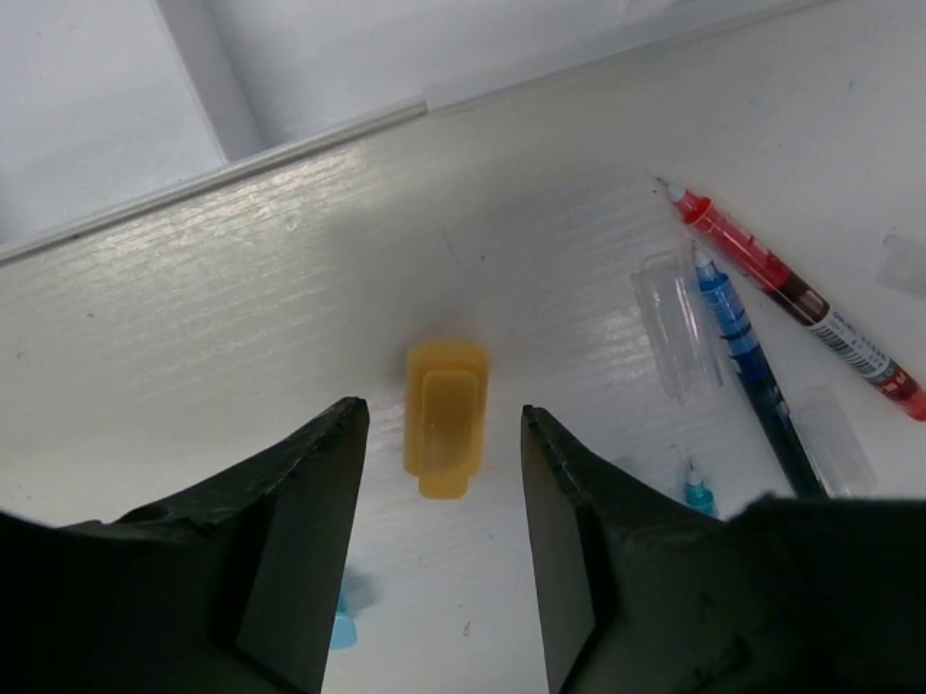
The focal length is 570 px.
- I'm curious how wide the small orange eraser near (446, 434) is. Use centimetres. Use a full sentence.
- The true width of the small orange eraser near (446, 434) is 2.3 centimetres.
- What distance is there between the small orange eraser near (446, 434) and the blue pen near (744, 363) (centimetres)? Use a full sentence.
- The estimated distance from the blue pen near (744, 363) to the small orange eraser near (446, 434) is 9.3 centimetres.
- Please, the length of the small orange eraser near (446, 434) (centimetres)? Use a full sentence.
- The estimate for the length of the small orange eraser near (446, 434) is 4.7 centimetres.
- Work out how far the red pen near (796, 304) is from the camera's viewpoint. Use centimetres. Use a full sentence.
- The camera sees the red pen near (796, 304) at a depth of 16.5 centimetres.
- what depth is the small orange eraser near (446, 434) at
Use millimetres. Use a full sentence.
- Seen from the camera, the small orange eraser near (446, 434) lies at a depth of 160 millimetres.
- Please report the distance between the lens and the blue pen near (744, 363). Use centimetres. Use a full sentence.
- The blue pen near (744, 363) lies at roughly 17.1 centimetres from the camera.
